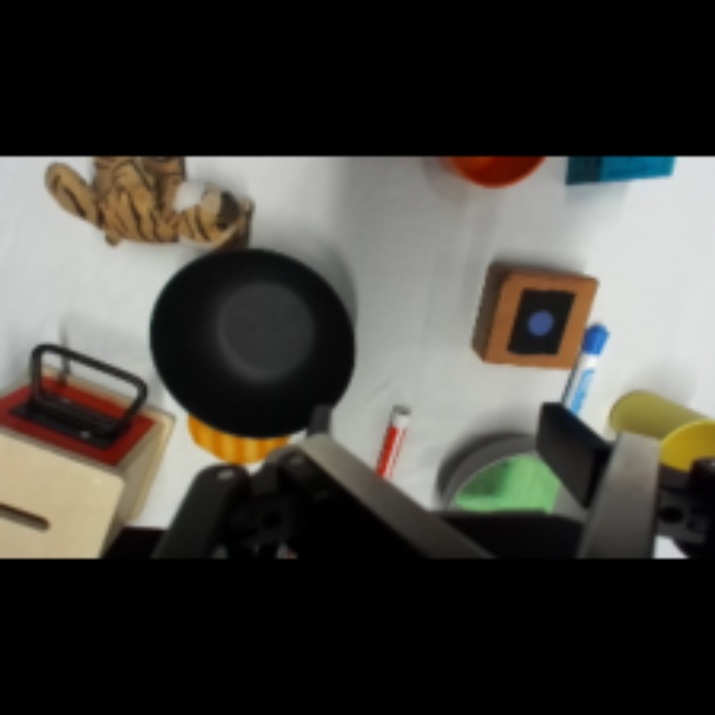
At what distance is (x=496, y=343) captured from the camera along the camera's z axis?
359 millimetres

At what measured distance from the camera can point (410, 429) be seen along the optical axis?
1.431 feet

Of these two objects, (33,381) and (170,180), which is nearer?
(170,180)

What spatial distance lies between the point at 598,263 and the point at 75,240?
19.58 inches

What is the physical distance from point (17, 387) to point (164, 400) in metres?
0.13

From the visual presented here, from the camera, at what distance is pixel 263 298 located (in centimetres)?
37.9

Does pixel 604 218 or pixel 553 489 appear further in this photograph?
pixel 553 489

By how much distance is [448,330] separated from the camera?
396 millimetres

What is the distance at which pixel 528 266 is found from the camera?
1.228ft

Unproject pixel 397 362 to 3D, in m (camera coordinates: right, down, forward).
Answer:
(0.041, 0.000, 0.407)

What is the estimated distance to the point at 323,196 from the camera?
0.35 meters

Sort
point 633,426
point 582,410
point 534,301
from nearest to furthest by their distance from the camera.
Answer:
point 534,301 → point 633,426 → point 582,410

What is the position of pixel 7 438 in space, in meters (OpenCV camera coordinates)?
(-0.295, 0.065, 0.325)

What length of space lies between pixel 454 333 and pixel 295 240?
0.600 ft

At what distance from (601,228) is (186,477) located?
0.51 m

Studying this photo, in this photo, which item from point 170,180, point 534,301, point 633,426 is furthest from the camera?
point 633,426

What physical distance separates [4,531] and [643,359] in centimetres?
64.8

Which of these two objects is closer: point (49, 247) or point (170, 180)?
point (170, 180)

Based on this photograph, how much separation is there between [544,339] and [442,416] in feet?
0.44

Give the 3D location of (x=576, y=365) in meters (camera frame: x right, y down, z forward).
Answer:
(0.225, 0.003, 0.399)

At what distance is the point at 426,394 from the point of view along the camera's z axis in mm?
421

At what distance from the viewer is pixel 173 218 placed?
0.30 meters

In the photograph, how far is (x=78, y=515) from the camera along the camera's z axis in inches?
13.78
